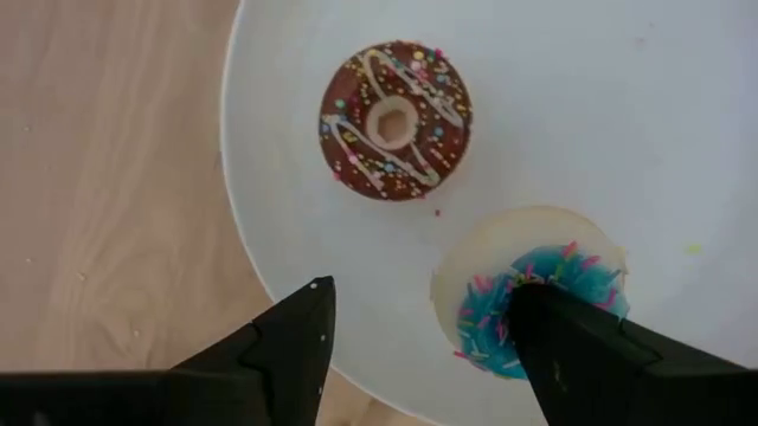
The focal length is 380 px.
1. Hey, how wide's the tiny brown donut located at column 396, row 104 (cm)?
approx. 4.4 cm
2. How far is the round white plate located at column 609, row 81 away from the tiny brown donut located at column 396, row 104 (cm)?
approx. 6.8 cm
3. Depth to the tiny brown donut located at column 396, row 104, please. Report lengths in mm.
approx. 112 mm
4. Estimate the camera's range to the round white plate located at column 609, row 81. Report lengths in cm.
approx. 11.9 cm
